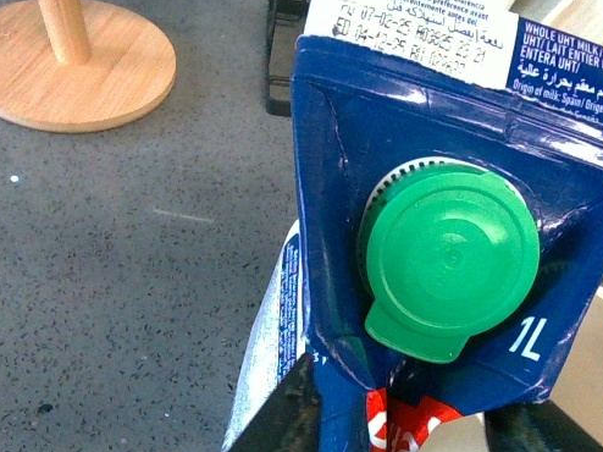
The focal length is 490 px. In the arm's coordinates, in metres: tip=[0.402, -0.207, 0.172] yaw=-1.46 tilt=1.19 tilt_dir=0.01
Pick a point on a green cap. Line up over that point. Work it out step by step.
Green cap: at (451, 259)
Where the gripper would land: (390, 359)
Gap right in the picture ≈ -0.001 m
Gap up in the picture ≈ 0.002 m
Picture right, in the arm's axes = (cos(yaw), sin(yaw)) = (cos(-1.46), sin(-1.46)) = (0.111, -0.994)
Picture up, in the arm's axes = (-sin(yaw), cos(yaw)) = (0.994, 0.111)
Move = gap right × picture right + gap up × picture up = -0.001 × (0.111, -0.994) + 0.002 × (0.994, 0.111) = (0.002, 0.001) m
New position = tip + move = (0.402, -0.207) + (0.002, 0.001) = (0.404, -0.206) m
Length of the move = √(0.002² + 0.001²) = 0.002 m
Lined up before the move (within 0.02 m)? 0.002 < 0.02, so yes
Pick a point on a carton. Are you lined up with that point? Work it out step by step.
Carton: at (446, 150)
Where the gripper would land: (390, 359)
Gap right in the picture ≈ -0.003 m
Gap up in the picture ≈ 0.018 m
Picture right, in the arm's axes = (cos(yaw), sin(yaw)) = (cos(-1.46), sin(-1.46)) = (0.111, -0.994)
Picture up, in the arm's axes = (-sin(yaw), cos(yaw)) = (0.994, 0.111)
Move = gap right × picture right + gap up × picture up = -0.003 × (0.111, -0.994) + 0.018 × (0.994, 0.111) = (0.018, 0.005) m
New position = tip + move = (0.402, -0.207) + (0.018, 0.005) = (0.420, -0.202) m
Length of the move = √(0.018² + 0.005²) = 0.019 m
Lined up (within 0.02 m)? 0.019 < 0.02, so yes
